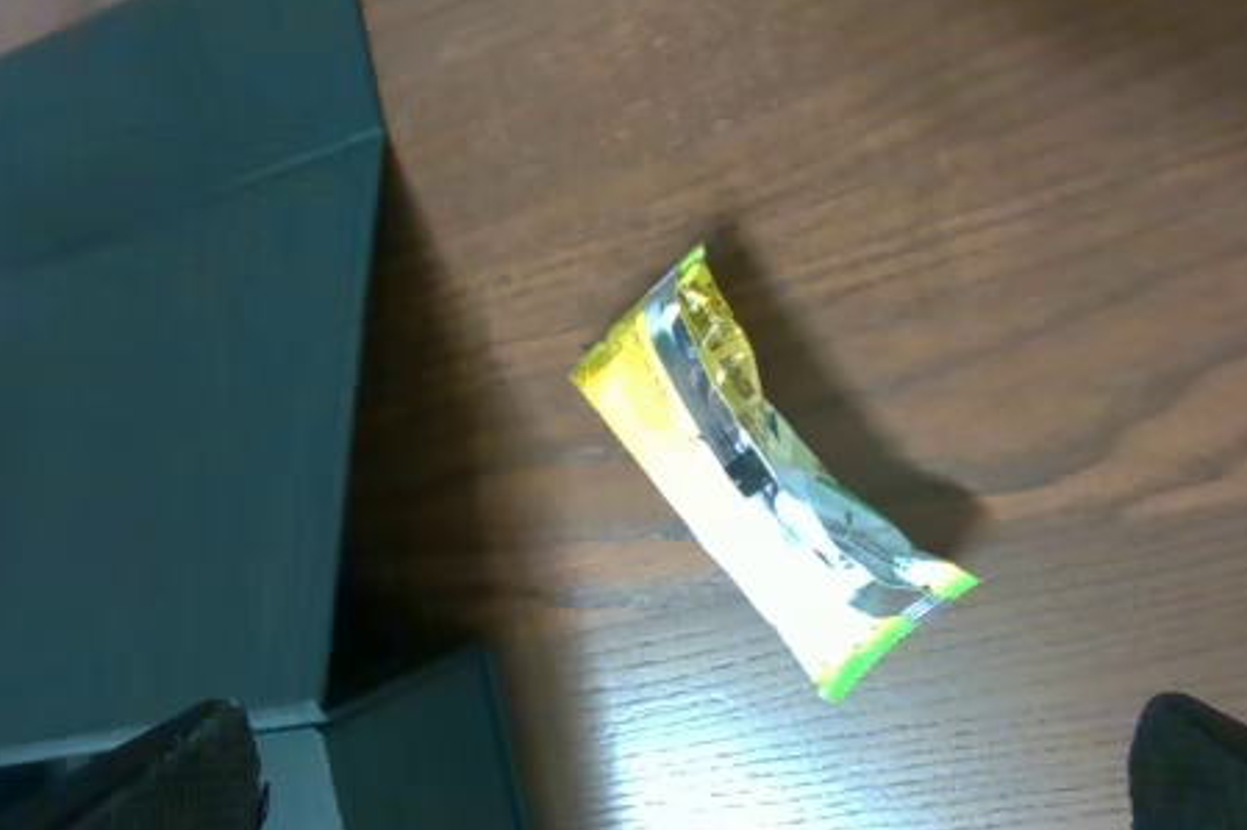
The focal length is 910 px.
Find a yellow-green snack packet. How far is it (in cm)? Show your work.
Pixel: (829, 567)
Edges: (629, 311), (902, 640)
Span in the image = √((902 − 629)² + (640 − 311)²) = 428 px
True span ≈ 11.2 cm
Depth = focal length × true span / span in the image = 910 × 11.2 / 428 = 23.8 cm
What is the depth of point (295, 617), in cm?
22.2
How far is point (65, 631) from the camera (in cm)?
24.8
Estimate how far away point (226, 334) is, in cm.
27.9
